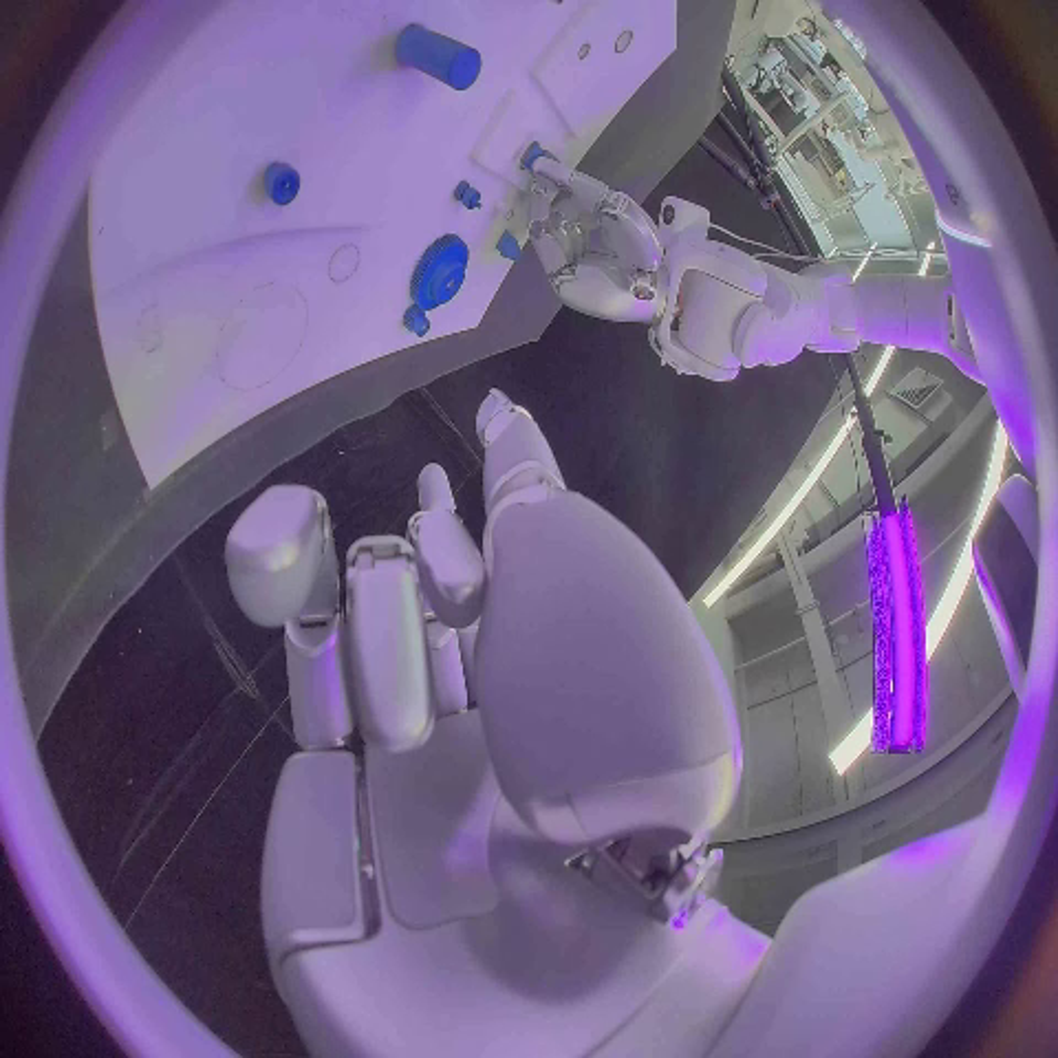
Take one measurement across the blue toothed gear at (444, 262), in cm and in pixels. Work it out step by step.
True span ≈ 5.7 cm
Edges: (423, 306), (458, 237)
Apparent span = √((458 − 423)² + (306 − 237)²) = 77 px
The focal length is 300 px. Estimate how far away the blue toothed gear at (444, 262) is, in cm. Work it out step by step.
Distance from the camera = focal length × true span / apparent span = 300 × 5.7 / 77 = 22.2 cm
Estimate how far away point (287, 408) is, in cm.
18.8
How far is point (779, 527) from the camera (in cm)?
176.3
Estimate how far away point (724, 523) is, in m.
1.072
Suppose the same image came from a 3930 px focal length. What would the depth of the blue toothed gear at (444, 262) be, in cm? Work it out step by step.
Distance from the camera = focal length × true span / apparent span = 3930 × 5.7 / 77 = 290.9 cm
